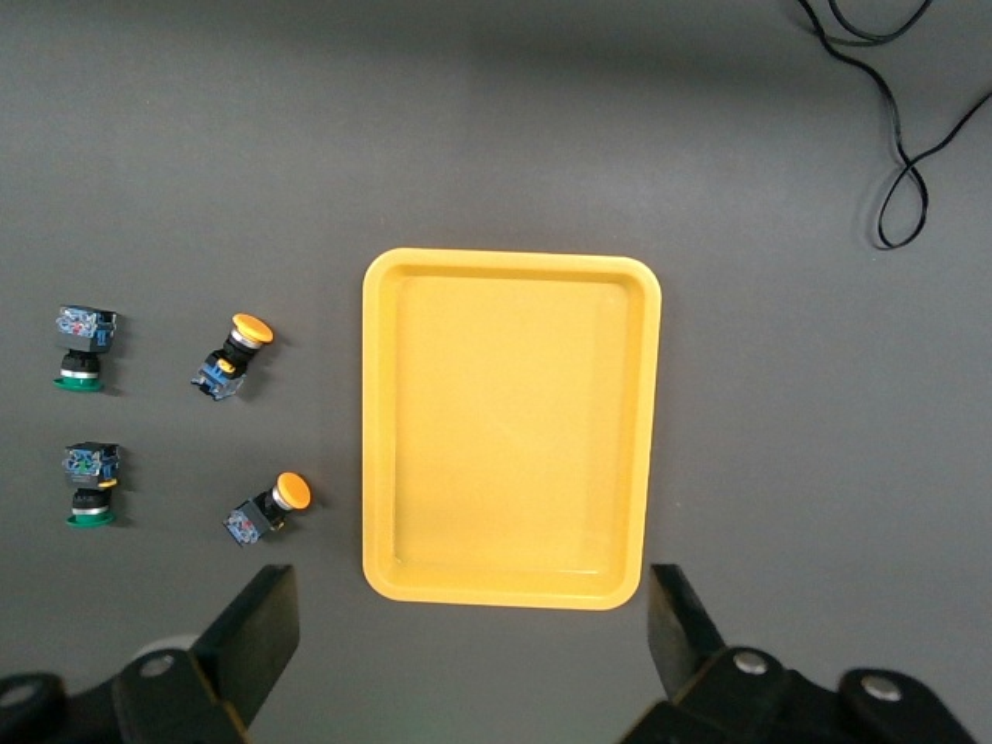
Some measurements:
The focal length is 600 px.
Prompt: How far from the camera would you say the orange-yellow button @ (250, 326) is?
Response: 21.5 inches

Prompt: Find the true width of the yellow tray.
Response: 10.4 inches

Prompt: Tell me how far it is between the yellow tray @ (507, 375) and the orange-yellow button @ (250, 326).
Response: 9.5 inches

